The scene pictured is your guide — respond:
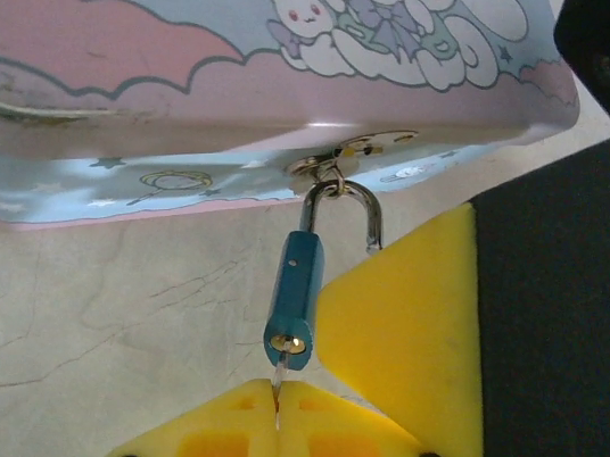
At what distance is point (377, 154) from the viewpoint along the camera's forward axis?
118 mm

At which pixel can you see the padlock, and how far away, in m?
(296, 293), 0.096 m

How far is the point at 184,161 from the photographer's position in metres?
0.091

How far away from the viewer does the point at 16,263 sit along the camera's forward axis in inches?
4.45

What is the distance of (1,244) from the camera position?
0.368ft

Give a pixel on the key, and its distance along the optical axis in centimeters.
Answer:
(278,382), 8.9 centimeters

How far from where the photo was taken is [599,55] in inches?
4.88

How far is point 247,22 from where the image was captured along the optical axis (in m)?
0.081

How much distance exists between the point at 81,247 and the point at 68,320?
0.021 meters

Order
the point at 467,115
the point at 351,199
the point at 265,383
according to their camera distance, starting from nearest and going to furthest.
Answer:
the point at 265,383
the point at 467,115
the point at 351,199

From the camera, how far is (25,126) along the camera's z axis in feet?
0.196

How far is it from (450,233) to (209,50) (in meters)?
0.049

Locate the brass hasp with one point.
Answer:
(355, 151)

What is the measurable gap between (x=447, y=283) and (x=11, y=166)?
0.241 ft

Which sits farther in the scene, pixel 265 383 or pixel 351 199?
pixel 351 199

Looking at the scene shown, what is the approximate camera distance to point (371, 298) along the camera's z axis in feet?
0.239

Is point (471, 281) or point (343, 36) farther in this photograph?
point (343, 36)

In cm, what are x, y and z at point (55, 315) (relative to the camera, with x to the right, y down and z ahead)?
(-6.7, 2.4, 11.5)

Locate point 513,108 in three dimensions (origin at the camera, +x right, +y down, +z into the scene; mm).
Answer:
(56, -32, 125)

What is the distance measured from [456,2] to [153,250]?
11.0 cm
